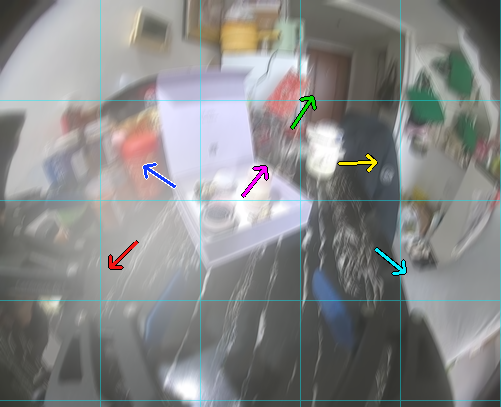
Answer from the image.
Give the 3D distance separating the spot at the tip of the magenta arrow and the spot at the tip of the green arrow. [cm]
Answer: 388.3 cm
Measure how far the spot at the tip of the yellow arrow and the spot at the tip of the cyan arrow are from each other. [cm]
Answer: 115.4 cm
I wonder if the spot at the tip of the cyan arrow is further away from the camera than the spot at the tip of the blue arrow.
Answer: yes
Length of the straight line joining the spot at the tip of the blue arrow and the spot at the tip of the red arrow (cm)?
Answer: 23.7 cm
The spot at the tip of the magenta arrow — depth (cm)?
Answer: 39.2 cm
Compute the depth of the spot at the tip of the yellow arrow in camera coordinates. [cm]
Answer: 55.0 cm
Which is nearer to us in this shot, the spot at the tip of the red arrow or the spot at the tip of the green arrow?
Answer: the spot at the tip of the red arrow
